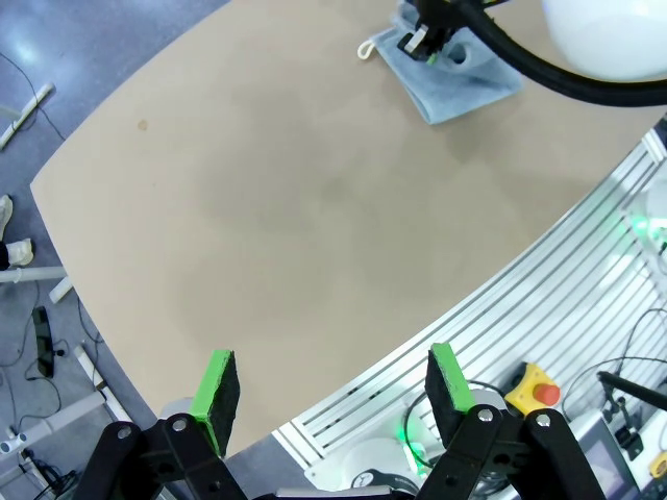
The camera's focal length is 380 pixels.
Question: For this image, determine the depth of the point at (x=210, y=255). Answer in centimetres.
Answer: About 51.4 centimetres

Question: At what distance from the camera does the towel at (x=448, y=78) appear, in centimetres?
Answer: About 49.4 centimetres

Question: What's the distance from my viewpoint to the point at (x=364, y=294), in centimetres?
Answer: About 50.5 centimetres

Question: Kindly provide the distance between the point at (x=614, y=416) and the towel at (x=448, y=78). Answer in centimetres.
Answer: About 71.4 centimetres

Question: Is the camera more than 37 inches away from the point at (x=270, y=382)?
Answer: No

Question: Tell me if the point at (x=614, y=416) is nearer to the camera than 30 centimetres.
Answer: No

